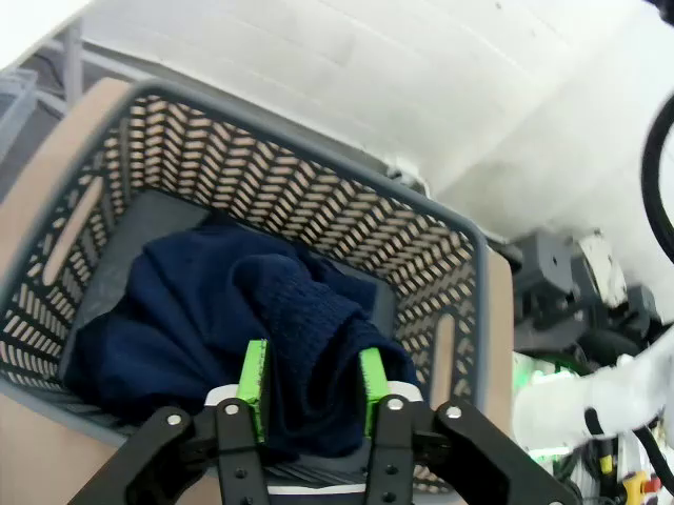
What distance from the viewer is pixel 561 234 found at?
1731mm

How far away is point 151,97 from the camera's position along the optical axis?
0.23 meters

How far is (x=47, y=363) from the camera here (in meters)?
0.21

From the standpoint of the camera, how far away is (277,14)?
116.9cm

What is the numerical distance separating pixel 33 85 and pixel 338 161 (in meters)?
1.70

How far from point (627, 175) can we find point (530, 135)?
1.885 feet

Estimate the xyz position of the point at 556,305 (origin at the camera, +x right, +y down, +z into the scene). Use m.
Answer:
(1.079, 0.246, 1.656)

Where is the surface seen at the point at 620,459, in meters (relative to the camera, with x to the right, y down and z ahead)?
(0.668, 0.480, 0.621)

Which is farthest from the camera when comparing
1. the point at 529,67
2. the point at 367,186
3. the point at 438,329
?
the point at 529,67

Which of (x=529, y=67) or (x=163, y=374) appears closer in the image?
(x=163, y=374)

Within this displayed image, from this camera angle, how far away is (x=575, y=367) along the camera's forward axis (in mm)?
613

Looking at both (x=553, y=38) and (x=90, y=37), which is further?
(x=90, y=37)

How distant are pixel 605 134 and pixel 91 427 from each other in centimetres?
171.3

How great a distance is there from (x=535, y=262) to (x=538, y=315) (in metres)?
0.49

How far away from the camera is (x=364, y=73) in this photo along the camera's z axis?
133.4 cm

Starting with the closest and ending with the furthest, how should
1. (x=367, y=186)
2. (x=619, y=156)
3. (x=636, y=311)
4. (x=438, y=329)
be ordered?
(x=367, y=186)
(x=438, y=329)
(x=619, y=156)
(x=636, y=311)

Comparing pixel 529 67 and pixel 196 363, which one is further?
pixel 529 67

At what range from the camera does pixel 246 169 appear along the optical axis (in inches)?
11.36

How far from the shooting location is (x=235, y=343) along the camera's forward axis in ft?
0.64

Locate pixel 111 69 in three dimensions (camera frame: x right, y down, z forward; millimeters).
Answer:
(-1027, -844, 1374)

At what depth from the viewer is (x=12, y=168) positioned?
3.422 feet

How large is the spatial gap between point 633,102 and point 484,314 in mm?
1443

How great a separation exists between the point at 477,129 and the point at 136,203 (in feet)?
4.69
